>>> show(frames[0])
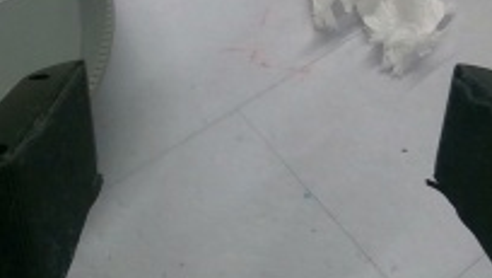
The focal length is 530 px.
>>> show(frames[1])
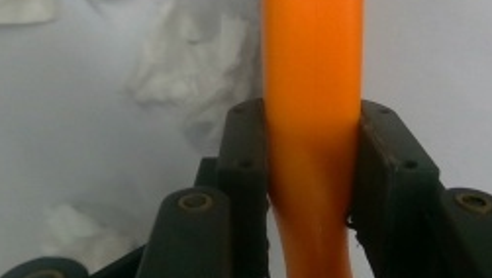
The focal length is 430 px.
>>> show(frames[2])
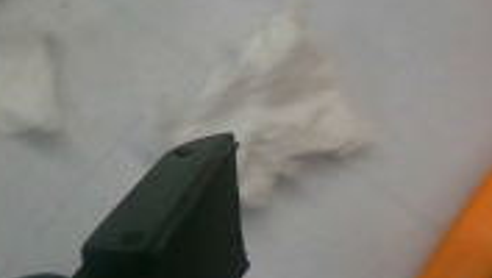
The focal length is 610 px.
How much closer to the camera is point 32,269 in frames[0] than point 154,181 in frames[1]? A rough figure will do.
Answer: 9 centimetres
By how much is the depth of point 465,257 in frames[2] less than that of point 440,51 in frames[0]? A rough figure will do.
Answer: 6 centimetres
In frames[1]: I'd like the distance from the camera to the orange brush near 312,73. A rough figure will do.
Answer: 9 centimetres
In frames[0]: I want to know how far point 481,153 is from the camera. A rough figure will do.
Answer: 10 centimetres
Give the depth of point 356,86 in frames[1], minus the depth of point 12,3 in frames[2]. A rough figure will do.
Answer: -12 centimetres
